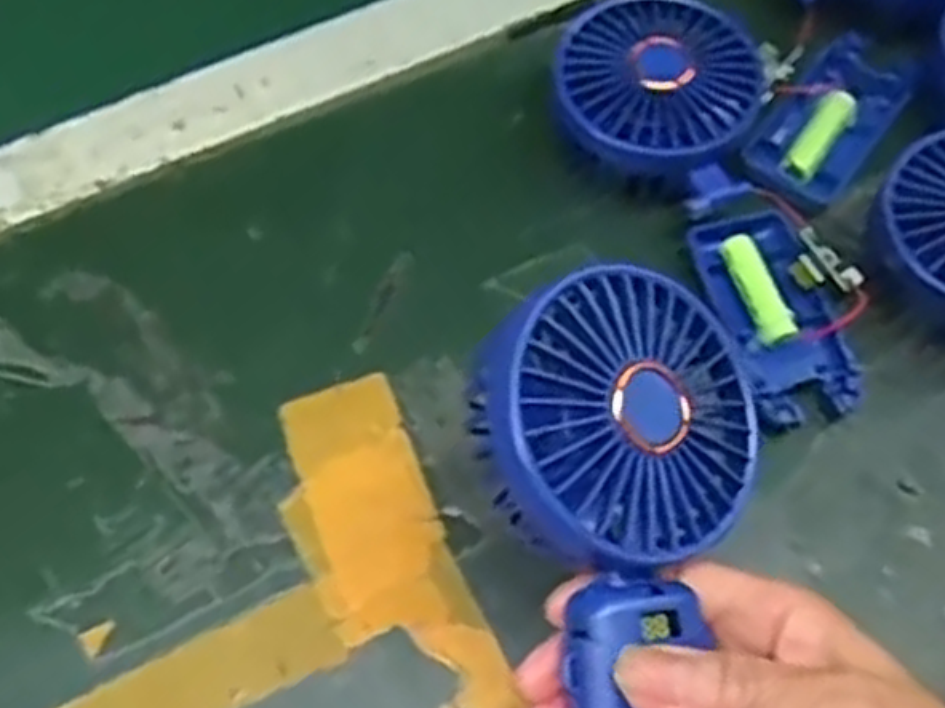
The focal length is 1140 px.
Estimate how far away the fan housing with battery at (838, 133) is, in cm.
51.6
